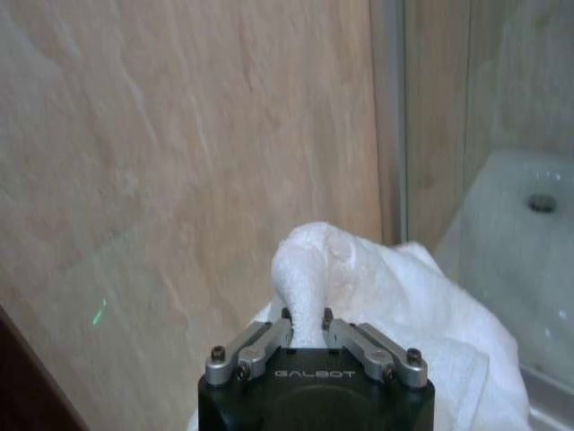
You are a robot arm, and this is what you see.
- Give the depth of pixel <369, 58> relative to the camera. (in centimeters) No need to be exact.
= 43
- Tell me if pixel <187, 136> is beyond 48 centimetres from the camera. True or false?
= false
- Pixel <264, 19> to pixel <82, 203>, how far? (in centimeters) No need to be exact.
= 21
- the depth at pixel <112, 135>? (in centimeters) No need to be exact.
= 23
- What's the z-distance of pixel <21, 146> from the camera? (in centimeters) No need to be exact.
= 20
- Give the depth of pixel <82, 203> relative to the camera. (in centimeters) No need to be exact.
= 23
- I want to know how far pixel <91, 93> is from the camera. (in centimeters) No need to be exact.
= 22
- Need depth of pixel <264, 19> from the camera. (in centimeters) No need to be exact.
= 30
